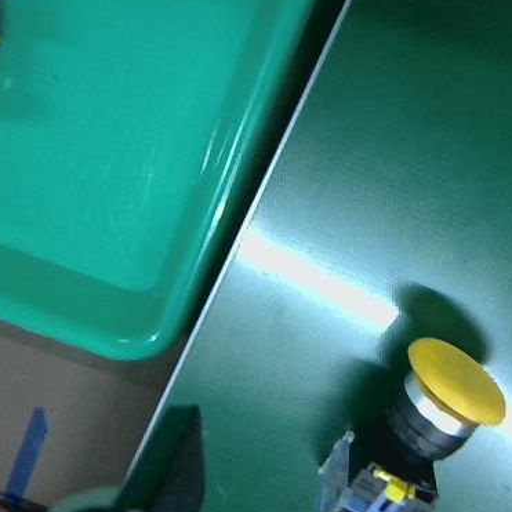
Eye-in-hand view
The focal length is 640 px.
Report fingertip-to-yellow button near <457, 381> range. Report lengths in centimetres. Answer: roughly 5.8 cm
